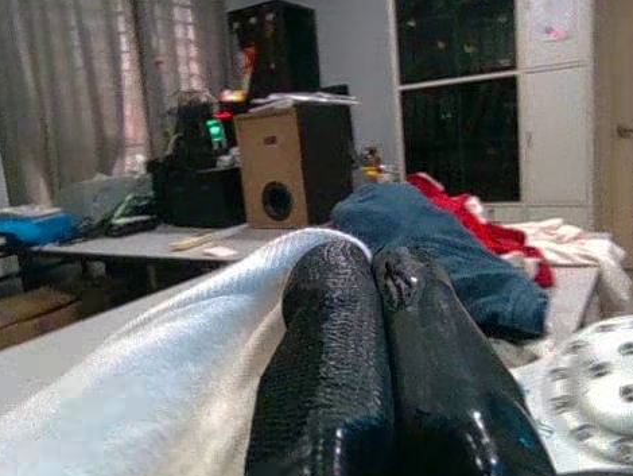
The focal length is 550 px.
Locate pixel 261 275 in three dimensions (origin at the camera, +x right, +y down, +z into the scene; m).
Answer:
(-0.010, 0.007, 0.100)

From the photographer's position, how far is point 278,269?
99mm

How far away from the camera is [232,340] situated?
0.324ft

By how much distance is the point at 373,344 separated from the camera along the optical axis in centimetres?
6.7

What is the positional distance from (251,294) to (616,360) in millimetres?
128

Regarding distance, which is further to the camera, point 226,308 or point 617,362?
point 617,362

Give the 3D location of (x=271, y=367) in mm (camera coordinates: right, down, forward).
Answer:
(-6, 16, 68)

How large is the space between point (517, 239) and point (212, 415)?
2.728ft

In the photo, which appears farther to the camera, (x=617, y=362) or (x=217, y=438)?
(x=617, y=362)

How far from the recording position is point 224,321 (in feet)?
0.322

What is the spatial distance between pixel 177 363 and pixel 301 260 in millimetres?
30

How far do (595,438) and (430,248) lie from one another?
567mm

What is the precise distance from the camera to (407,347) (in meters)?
0.068

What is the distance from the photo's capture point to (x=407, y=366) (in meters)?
0.065

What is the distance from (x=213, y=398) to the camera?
0.096 meters

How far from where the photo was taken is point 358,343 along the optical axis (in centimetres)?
6.6

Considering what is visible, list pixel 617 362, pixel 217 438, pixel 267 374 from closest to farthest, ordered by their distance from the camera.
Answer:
pixel 267 374 → pixel 217 438 → pixel 617 362

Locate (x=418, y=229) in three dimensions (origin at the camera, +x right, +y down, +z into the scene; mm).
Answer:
(142, -12, 756)

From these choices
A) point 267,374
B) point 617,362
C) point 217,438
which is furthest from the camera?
point 617,362

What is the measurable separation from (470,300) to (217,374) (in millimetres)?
568

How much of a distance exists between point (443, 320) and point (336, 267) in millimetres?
20

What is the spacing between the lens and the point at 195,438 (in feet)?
0.307
